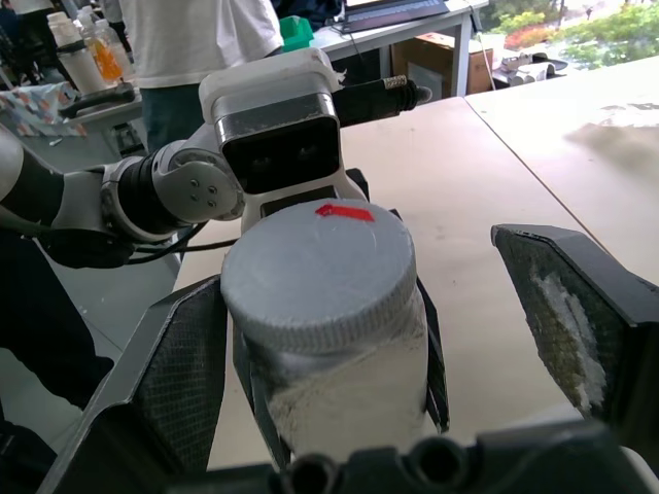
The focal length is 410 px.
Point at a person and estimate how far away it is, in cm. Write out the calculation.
Location: (206, 40)
Endpoints: (136, 75), (282, 46)
Apparent size = sqrt((282 - 136)**2 + (75 - 46)**2) = 149 px
Physical size ~ 34.9 cm
Depth = focal length * physical size / apparent size = 410 * 34.9 / 149 = 96.0 cm
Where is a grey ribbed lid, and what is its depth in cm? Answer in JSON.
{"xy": [316, 277], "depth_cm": 8.9}
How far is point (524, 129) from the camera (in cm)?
52.6
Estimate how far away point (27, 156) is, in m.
0.254
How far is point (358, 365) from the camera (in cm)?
8.6
